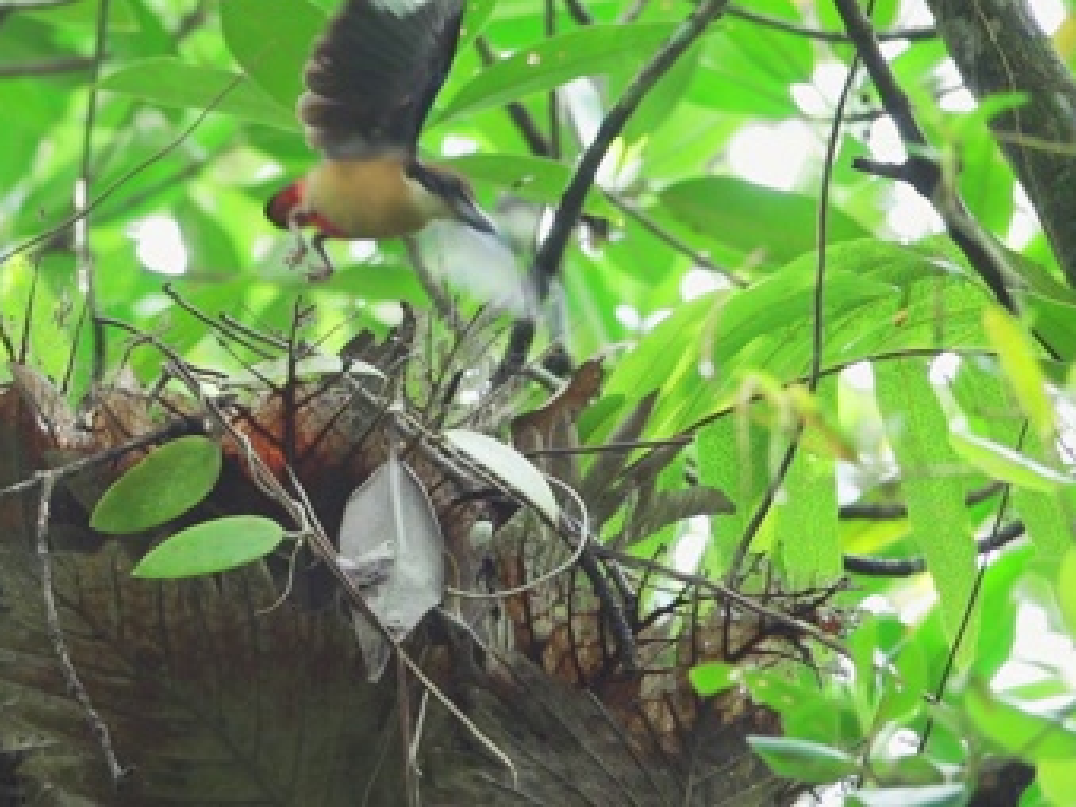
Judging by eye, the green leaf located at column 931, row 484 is 159 centimetres from the camera.
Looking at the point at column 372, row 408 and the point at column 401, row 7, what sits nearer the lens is the point at column 372, row 408.
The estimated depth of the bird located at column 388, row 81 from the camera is 173 centimetres.
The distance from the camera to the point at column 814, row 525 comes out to 158 centimetres.
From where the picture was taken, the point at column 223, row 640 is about 142 centimetres away.
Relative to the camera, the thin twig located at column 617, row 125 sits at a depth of 158 centimetres.
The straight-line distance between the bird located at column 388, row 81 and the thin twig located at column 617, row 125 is 19 centimetres.
